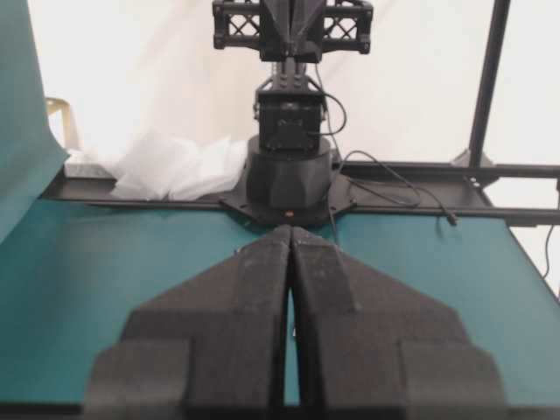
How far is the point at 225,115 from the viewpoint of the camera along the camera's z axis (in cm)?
122.4

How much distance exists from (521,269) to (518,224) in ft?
0.353

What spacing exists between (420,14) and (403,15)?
0.032 meters

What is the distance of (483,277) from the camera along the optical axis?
0.650 m

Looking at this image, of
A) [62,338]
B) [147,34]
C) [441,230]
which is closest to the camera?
[62,338]

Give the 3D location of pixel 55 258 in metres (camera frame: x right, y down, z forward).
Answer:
(-0.256, 0.062, 0.660)

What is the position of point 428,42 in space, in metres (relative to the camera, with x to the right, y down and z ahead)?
(0.314, -0.327, 1.105)

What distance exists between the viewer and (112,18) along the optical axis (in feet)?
3.713

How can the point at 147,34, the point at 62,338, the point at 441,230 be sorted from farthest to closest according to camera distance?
the point at 147,34
the point at 441,230
the point at 62,338

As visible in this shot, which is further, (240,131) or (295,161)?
(240,131)

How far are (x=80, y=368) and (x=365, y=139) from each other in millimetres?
866

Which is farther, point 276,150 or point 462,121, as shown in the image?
point 462,121

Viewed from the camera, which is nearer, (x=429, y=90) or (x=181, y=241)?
(x=181, y=241)

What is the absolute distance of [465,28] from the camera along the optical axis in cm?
108.3

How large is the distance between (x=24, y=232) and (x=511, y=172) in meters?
0.714

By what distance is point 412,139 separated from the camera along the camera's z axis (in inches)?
47.96

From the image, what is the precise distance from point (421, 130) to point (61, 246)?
0.812m

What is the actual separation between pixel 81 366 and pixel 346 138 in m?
0.849

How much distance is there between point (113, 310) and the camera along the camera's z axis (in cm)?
57.9

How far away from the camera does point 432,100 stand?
1166 mm

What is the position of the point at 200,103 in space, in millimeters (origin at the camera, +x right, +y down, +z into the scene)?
(-153, -225, 1216)

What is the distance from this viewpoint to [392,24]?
109.5cm

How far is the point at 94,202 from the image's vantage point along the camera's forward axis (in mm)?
773
